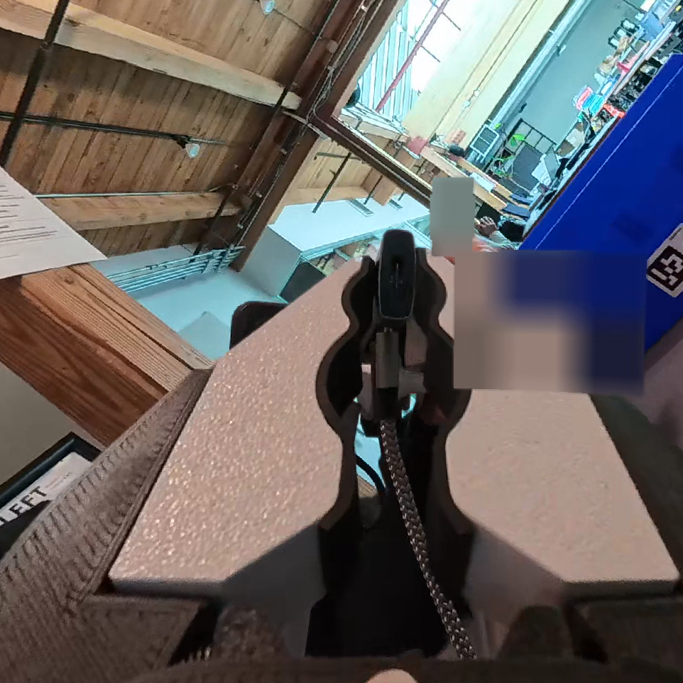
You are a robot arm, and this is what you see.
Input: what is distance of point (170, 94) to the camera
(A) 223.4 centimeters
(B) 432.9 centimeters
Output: (B)
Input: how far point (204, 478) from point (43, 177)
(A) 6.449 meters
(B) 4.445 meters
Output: (B)
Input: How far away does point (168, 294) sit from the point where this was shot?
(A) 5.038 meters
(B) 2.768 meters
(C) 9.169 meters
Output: (A)
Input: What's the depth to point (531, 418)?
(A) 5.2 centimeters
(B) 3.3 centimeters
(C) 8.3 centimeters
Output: (C)
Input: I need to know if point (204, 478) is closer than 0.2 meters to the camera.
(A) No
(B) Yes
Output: (B)
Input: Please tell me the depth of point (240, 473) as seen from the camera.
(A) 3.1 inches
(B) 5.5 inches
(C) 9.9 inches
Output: (A)
